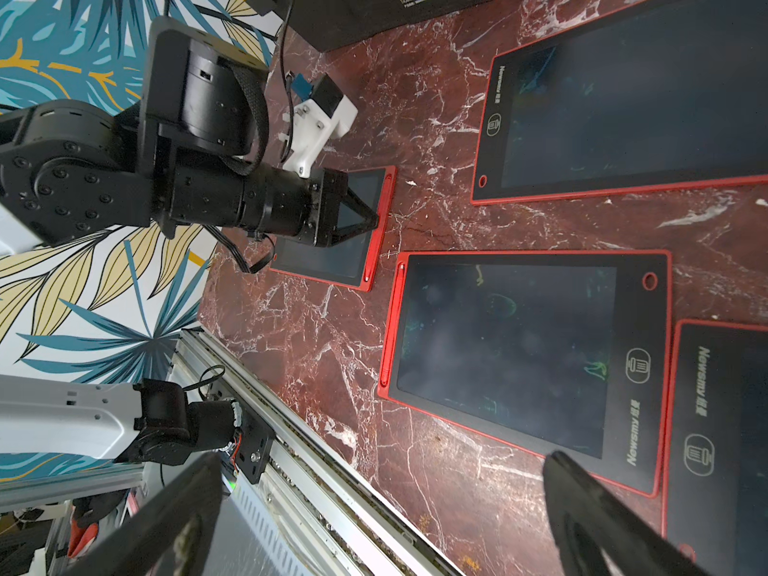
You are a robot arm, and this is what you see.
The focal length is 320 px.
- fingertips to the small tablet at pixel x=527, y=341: 19.6cm.
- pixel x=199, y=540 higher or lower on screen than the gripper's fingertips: Lower.
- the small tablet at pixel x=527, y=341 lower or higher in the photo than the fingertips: Higher.
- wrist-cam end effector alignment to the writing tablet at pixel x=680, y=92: 20.4cm right, 9.8cm up.
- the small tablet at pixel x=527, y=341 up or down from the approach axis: Down.
